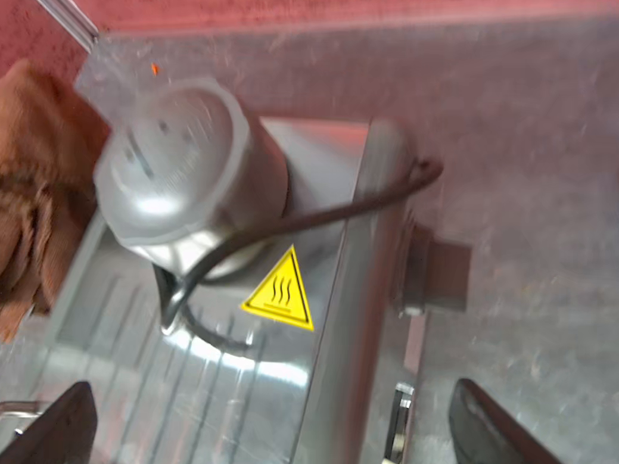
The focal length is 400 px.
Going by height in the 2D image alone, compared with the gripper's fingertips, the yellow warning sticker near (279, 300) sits higher.
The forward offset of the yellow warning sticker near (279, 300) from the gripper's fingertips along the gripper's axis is 6 cm.
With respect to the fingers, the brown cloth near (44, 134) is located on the left.
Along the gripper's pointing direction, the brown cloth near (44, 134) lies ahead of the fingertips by 13 cm.
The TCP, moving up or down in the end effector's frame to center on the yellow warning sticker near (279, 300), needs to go 3 cm down.
